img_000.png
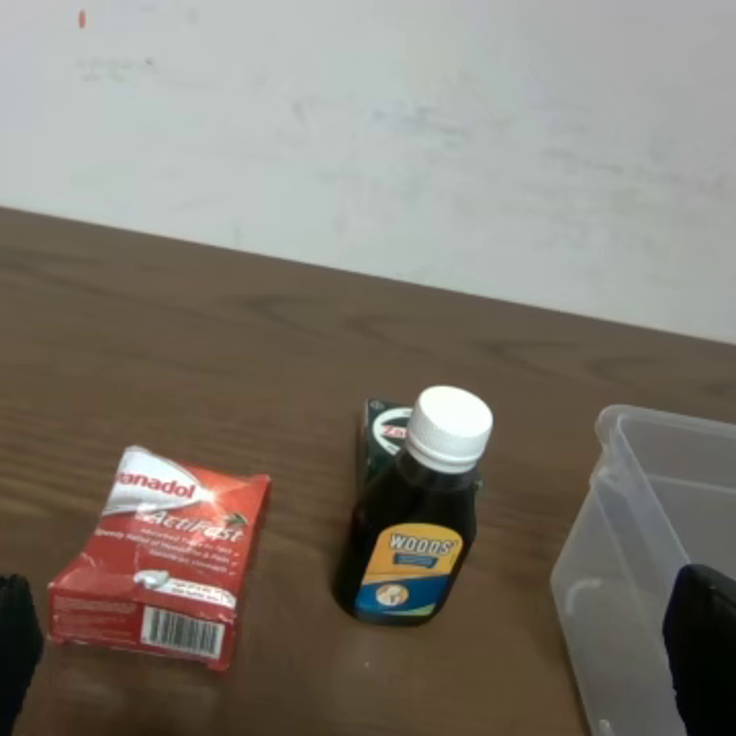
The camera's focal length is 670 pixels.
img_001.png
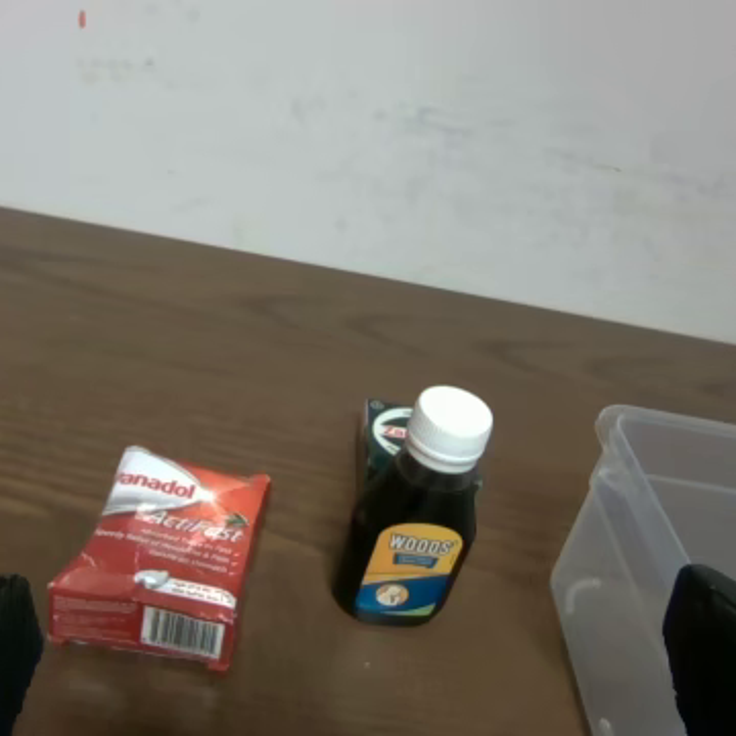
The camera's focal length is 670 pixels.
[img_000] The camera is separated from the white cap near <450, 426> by 24.4 cm.
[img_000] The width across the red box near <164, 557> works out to 6.3 cm.
